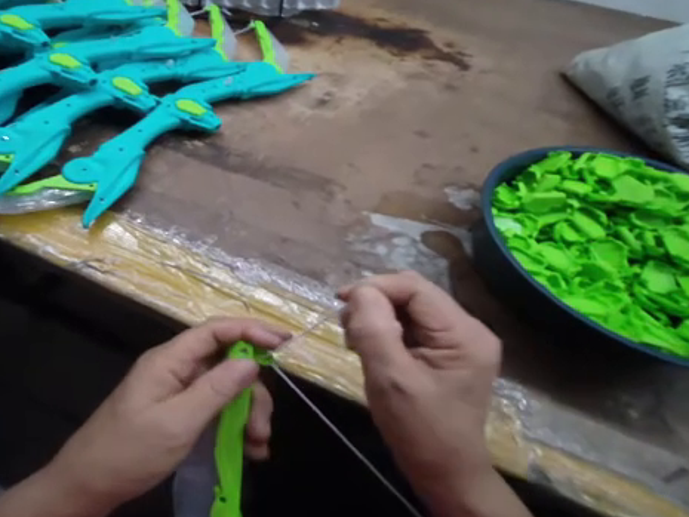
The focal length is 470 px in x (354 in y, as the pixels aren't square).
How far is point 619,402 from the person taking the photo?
0.500m

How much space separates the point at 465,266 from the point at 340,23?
2.063 feet

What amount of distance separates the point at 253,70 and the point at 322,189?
0.841ft

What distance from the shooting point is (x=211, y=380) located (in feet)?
0.900

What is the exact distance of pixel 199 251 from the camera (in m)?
0.455

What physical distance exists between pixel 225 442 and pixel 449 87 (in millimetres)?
685

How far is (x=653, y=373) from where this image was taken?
0.527 metres

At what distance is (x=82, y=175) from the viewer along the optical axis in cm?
43.0

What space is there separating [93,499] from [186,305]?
0.667 feet

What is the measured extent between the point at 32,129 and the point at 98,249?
0.182 metres

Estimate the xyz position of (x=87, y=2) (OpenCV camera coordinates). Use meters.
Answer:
(-0.323, -0.429, 0.476)

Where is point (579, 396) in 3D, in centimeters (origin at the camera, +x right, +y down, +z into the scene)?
(18.9, 14.4, 49.2)

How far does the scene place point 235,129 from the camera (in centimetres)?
56.1

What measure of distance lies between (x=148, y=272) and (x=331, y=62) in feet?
1.728

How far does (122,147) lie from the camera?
45.8 cm

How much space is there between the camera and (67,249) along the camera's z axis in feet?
1.376

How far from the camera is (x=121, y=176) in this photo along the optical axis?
44.8 centimetres

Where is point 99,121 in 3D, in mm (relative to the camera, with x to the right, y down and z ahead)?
(-316, -230, 532)
